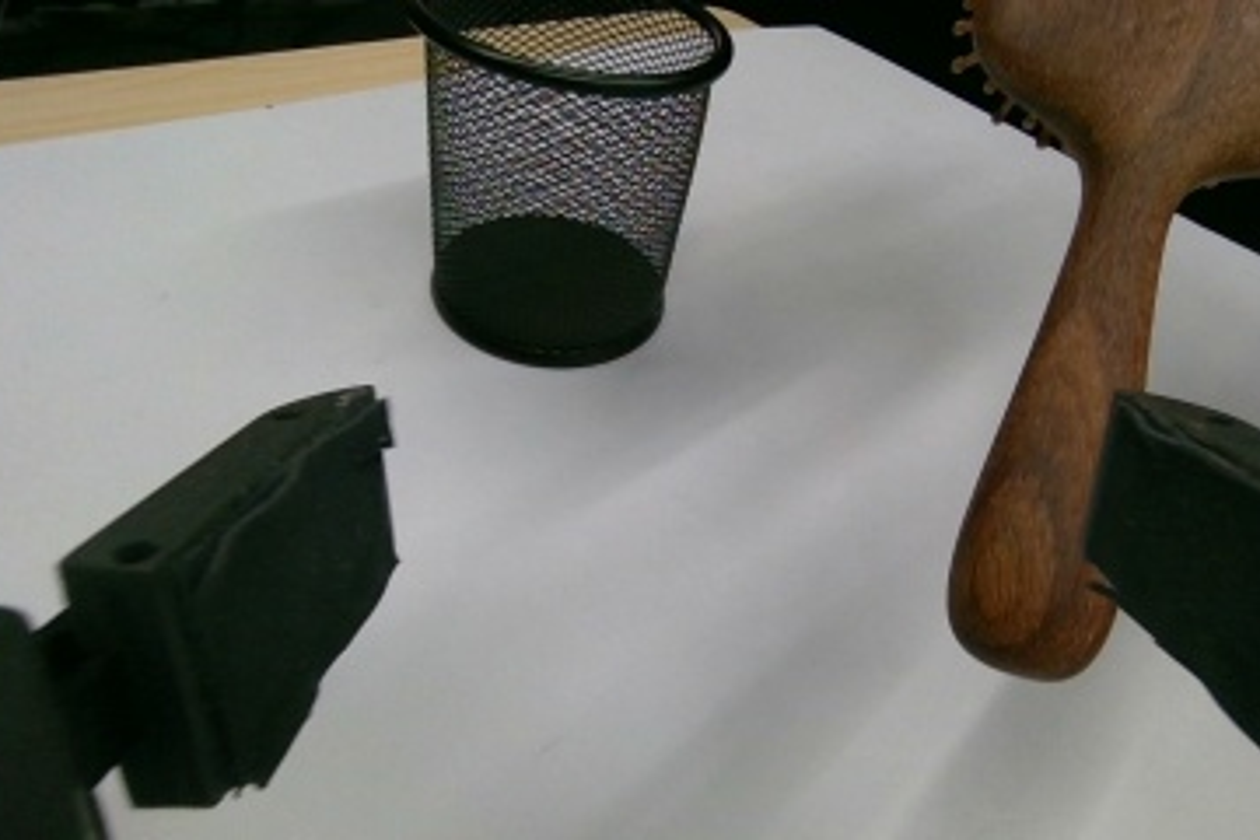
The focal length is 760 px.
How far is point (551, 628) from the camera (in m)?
0.189
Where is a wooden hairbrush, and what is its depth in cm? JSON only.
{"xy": [1202, 92], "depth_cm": 14.7}
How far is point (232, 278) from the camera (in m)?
0.252
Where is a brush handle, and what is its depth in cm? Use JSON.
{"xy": [1030, 610], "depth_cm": 13.2}
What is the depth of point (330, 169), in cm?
30.6
